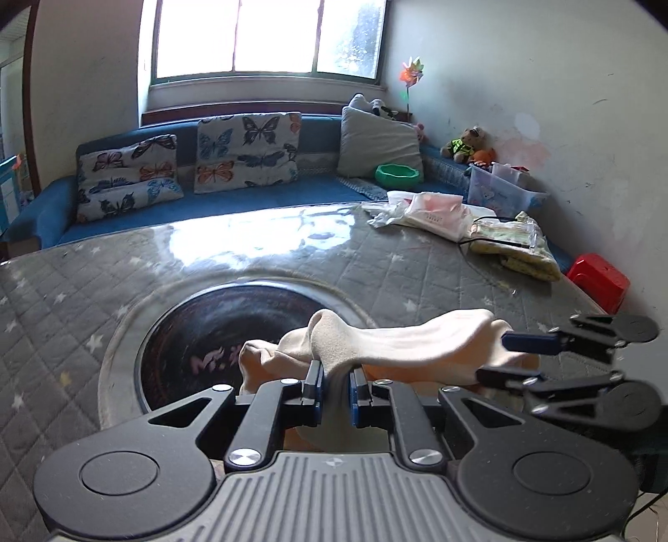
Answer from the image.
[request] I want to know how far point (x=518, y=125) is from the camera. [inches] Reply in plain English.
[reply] From the viewpoint of this photo, point (x=518, y=125) is 56.6 in away.
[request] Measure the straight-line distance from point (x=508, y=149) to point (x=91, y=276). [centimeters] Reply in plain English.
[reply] The distance from point (x=508, y=149) to point (x=91, y=276) is 208.5 cm.
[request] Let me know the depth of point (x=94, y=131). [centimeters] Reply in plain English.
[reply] The distance from the camera to point (x=94, y=131) is 125.5 cm.
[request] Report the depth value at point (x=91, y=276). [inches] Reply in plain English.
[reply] The depth of point (x=91, y=276) is 14.4 in.
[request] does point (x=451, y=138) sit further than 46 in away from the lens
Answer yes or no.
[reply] Yes
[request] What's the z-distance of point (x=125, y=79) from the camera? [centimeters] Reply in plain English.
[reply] The depth of point (x=125, y=79) is 117.8 cm.
